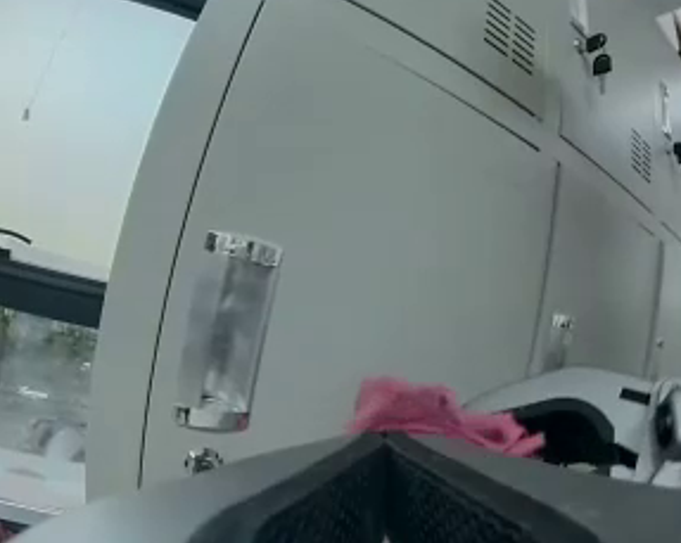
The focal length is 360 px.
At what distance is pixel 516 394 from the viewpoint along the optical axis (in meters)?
0.171

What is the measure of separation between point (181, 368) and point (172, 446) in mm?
46

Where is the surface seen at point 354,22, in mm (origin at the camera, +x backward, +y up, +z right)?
(-217, 172, 7)

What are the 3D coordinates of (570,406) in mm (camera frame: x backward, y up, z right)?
(-147, -67, 110)

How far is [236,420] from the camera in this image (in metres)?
0.196

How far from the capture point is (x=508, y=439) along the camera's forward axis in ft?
0.483

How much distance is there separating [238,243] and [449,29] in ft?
0.782

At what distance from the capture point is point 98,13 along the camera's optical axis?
717 mm

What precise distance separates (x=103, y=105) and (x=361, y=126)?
85.3cm

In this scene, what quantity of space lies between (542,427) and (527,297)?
151 mm

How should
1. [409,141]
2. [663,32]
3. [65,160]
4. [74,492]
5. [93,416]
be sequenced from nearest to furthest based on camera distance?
[93,416] < [409,141] < [663,32] < [65,160] < [74,492]

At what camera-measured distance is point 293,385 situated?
208mm

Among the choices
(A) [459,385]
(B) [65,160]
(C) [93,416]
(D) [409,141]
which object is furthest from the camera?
(B) [65,160]

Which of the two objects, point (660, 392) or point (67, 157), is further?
point (67, 157)

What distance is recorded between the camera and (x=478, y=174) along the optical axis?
26.1 cm

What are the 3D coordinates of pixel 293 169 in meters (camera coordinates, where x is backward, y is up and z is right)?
(-0.205, 0.060, -0.028)

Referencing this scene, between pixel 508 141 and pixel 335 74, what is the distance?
161 mm

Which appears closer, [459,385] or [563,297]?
[459,385]

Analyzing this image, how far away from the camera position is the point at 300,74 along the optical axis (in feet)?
0.669

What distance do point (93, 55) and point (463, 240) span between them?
99.7 centimetres

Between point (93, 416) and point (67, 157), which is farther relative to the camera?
point (67, 157)

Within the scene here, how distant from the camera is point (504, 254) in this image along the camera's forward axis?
273 millimetres

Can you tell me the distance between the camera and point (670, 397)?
0.314ft
